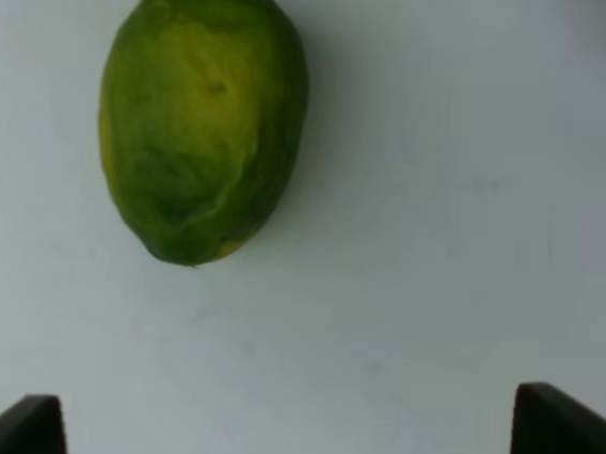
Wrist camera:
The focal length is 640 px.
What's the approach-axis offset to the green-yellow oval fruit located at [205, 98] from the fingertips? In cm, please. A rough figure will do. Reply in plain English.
Depth-wise, along the approach, the green-yellow oval fruit located at [205, 98] lies in front of the fingers by 7 centimetres.

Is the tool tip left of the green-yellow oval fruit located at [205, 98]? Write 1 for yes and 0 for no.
0

